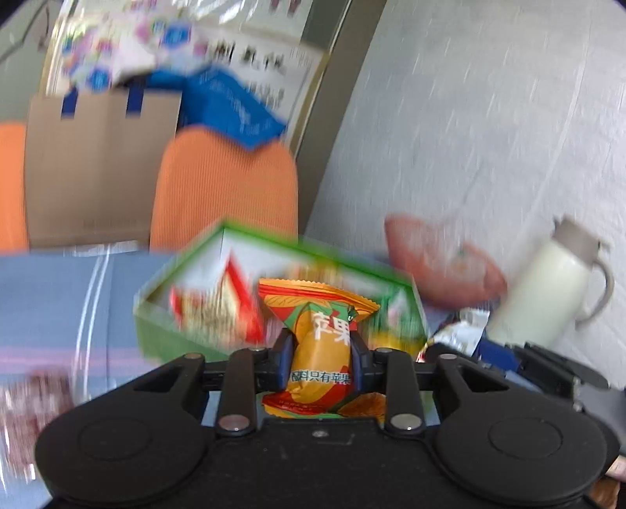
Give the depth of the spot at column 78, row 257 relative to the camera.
303 mm
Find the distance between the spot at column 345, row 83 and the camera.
902 mm
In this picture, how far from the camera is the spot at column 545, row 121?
407 mm
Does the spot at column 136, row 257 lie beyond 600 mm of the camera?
No
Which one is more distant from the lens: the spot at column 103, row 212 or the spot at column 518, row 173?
The spot at column 103, row 212
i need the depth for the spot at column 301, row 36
734 mm
